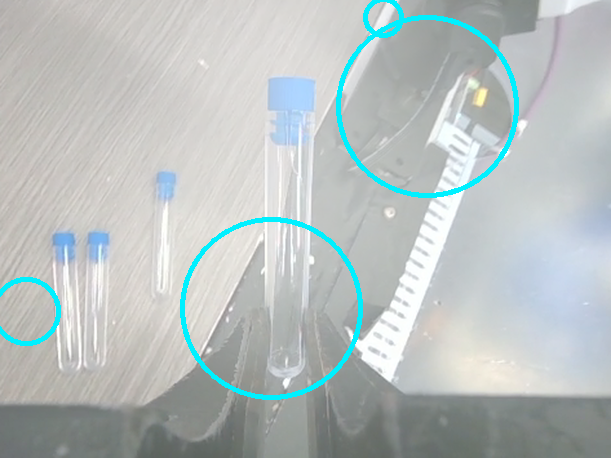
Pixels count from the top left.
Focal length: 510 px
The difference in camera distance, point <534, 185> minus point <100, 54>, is 9.9 cm.
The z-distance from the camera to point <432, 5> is 31.8 cm.
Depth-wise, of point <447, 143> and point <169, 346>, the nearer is point <169, 346>.
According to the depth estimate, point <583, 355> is 42.0 cm from the camera.
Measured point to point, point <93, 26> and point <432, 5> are 22.6 cm apart.
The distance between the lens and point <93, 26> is 35.1 cm.
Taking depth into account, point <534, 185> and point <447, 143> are 9.0 cm apart.
